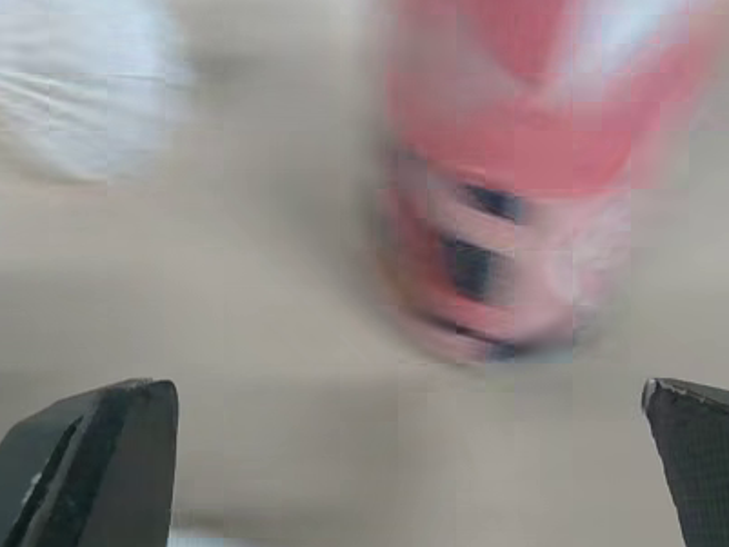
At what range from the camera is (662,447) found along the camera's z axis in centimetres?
9.9

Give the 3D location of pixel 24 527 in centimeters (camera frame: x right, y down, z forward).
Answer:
(-2.9, 2.2, 5.8)

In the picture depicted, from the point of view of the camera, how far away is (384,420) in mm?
155

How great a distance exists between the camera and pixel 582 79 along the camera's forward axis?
113mm

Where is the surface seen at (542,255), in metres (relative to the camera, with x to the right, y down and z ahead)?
(0.035, -0.003, 0.143)

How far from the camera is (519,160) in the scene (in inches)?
4.99

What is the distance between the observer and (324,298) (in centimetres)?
18.0

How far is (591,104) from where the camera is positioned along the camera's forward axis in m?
0.116

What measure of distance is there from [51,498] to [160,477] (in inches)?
1.10

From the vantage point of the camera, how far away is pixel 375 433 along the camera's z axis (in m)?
0.152

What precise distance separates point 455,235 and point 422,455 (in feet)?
0.151

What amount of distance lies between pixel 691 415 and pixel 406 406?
75 millimetres

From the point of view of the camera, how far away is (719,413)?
84 mm

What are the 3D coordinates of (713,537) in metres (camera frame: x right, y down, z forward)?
(0.042, 0.032, 0.085)

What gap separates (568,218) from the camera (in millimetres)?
135
